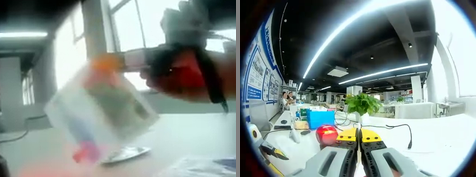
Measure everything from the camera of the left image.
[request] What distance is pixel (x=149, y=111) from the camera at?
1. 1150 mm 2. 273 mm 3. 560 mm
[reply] 2
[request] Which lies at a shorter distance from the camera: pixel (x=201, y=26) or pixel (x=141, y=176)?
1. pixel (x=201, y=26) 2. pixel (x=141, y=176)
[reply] 1
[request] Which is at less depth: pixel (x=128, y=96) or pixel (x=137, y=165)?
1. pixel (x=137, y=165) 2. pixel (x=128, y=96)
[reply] 2
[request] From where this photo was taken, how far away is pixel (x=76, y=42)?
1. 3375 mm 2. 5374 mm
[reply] 1
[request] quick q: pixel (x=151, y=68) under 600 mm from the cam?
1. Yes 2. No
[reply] 1
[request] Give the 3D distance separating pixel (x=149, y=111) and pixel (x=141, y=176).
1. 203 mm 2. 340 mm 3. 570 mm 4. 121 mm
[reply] 4
